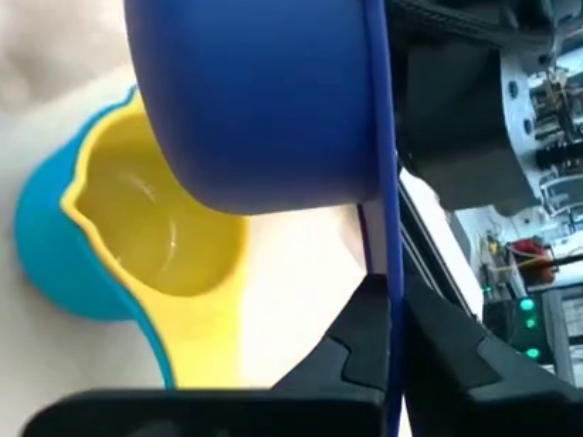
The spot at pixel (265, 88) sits 9.0 centimeters from the camera.
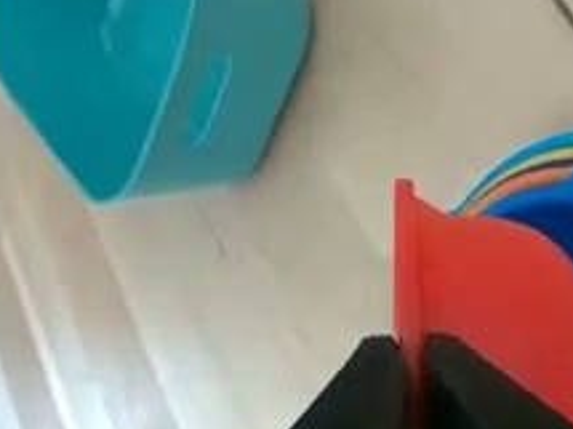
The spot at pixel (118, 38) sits 40.7 centimeters from the camera.
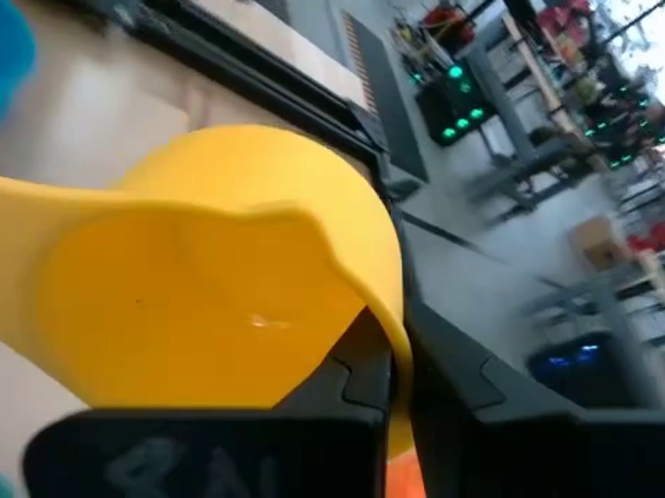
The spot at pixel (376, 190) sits 54.2 centimeters from the camera.
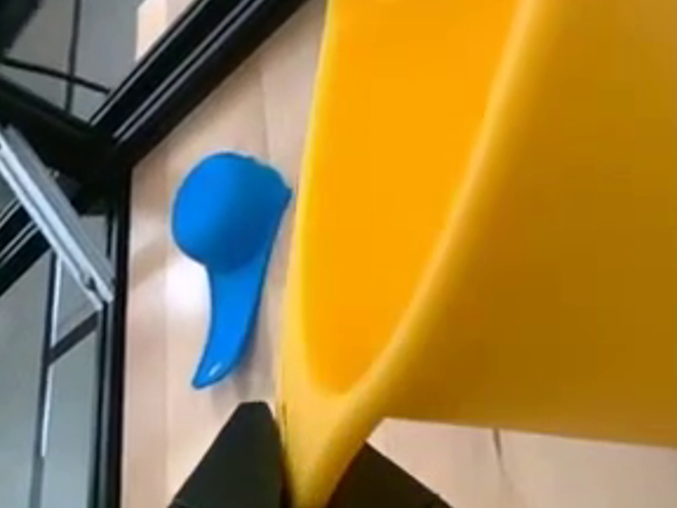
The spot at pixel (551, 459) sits 24.6 centimeters from the camera.
